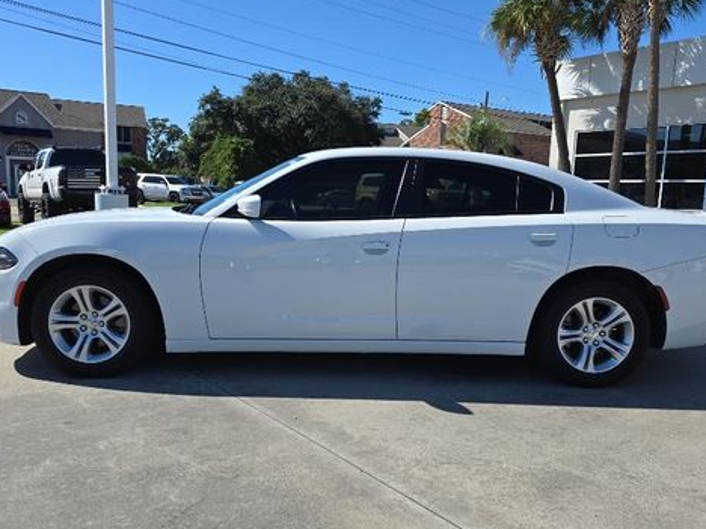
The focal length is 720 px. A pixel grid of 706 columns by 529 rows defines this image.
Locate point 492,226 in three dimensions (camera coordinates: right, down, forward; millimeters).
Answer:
(932, -250, 4805)

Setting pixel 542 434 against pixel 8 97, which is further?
pixel 8 97

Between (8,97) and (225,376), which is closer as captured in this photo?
(225,376)

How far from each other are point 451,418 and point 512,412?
0.41m

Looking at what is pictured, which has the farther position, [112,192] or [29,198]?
[29,198]

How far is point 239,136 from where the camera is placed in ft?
160

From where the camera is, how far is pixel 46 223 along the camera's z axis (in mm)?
4861

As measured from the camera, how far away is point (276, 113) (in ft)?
156

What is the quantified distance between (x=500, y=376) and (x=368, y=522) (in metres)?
2.46

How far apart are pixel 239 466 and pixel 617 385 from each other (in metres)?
2.85

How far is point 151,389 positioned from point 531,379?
8.63 feet

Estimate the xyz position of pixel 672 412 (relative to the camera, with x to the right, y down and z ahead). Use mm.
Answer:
(2009, 932, 4478)

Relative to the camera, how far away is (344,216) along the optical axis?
485 cm

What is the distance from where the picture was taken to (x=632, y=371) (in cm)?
495

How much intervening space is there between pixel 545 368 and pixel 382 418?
138 centimetres

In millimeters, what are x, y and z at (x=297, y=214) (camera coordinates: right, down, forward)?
(-371, -333, 4852)

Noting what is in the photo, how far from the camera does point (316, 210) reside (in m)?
4.86

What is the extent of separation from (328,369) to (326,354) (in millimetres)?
433

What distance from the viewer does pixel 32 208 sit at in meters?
19.3

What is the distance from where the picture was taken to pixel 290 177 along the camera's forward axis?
4.91 m

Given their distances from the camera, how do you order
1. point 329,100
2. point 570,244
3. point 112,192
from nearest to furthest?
1. point 570,244
2. point 112,192
3. point 329,100

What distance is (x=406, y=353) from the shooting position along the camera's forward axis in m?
5.13

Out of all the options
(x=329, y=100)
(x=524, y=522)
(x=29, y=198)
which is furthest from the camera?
(x=329, y=100)
